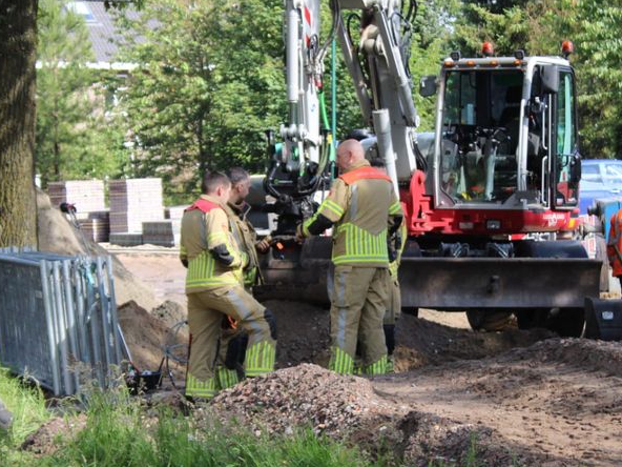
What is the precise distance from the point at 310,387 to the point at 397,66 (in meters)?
7.55

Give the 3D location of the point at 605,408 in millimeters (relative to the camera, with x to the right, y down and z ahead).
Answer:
(1694, 1006, 8311)

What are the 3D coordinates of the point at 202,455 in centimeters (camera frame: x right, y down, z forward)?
(-54, 110, 711)

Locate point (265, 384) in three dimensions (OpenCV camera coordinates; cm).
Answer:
(-26, 86, 821)

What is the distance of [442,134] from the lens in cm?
1544

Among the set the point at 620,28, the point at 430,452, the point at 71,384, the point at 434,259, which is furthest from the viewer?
the point at 620,28

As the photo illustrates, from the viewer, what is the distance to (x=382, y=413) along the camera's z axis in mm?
7634

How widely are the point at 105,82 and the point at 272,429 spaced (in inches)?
1738

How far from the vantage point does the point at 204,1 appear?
168 feet

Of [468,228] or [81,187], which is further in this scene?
[81,187]

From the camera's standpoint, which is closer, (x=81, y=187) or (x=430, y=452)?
(x=430, y=452)

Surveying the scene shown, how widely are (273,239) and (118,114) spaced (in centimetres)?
3740

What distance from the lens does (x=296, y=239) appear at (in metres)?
14.4

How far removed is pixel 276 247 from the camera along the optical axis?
14.5 meters

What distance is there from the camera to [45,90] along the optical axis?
44.8 meters

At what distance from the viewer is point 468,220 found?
1521 cm

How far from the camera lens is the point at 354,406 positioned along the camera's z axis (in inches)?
306

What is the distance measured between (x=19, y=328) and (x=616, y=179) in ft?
69.8

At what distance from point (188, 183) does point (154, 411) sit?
42408mm

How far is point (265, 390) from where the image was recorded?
8133 millimetres

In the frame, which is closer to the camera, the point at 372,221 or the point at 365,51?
the point at 372,221

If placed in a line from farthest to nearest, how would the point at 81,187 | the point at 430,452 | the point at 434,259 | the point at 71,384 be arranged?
1. the point at 81,187
2. the point at 434,259
3. the point at 71,384
4. the point at 430,452

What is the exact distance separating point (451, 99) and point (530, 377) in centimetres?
648
